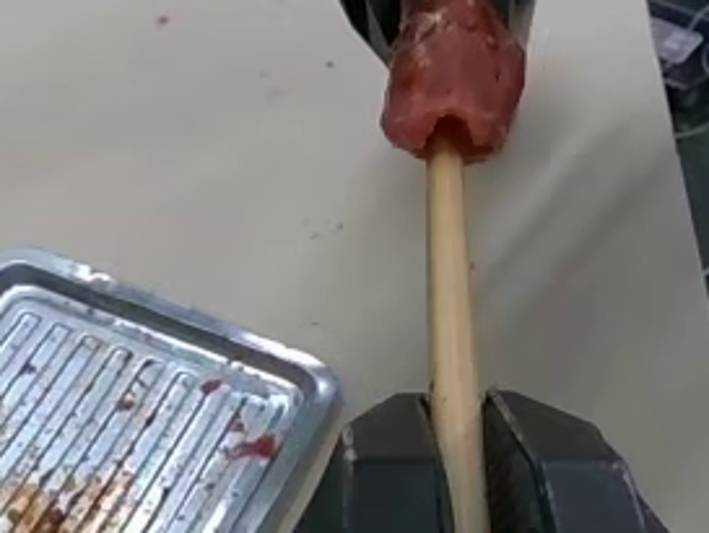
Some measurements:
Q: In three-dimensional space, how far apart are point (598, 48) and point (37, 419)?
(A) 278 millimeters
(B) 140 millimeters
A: (A)
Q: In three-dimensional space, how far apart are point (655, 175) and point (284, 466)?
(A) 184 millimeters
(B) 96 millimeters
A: (A)
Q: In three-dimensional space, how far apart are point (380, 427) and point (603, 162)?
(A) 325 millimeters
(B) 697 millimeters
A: (A)
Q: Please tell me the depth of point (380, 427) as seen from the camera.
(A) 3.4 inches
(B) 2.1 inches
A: (A)
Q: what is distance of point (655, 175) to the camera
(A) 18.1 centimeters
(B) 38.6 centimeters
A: (B)
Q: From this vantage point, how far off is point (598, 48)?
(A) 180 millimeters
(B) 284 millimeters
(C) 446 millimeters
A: (C)
